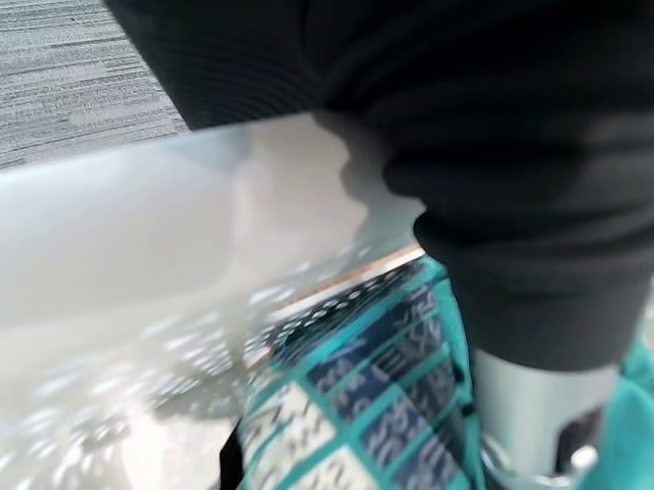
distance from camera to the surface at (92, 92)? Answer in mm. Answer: 600mm
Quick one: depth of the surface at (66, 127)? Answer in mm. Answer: 568mm
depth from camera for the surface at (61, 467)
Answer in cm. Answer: 10cm
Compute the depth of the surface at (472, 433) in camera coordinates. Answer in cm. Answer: 10cm
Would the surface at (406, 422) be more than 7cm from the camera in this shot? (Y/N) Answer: Y
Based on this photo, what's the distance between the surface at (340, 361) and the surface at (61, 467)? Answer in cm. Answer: 9cm
